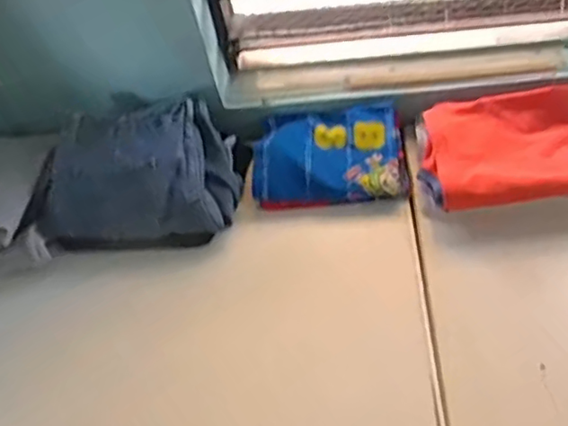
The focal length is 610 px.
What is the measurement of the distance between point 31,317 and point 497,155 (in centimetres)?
65.5

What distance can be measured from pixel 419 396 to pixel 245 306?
27.0 cm

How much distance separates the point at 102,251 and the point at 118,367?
15.9cm

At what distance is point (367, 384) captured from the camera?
842 millimetres

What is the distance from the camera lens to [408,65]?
36.34 inches

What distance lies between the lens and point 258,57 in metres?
0.985

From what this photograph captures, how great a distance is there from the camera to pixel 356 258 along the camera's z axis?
83.9cm

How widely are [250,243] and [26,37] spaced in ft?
1.320

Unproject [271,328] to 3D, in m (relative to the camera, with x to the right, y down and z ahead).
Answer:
(-0.016, 0.163, 0.873)

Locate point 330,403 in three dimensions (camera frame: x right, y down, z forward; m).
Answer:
(0.065, 0.265, 0.852)

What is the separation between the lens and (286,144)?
863mm

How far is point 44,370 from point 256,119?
441 mm

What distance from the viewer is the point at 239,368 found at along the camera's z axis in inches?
34.31

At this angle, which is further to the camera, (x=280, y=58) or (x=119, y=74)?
(x=280, y=58)

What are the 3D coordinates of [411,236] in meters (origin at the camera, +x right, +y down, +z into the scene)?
(0.170, 0.032, 0.805)

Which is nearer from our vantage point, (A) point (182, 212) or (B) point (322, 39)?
(A) point (182, 212)

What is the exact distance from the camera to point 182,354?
87.1 cm

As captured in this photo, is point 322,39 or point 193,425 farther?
point 322,39

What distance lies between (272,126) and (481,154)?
1.012ft

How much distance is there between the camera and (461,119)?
2.751 feet

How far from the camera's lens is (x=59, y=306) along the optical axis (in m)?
0.862
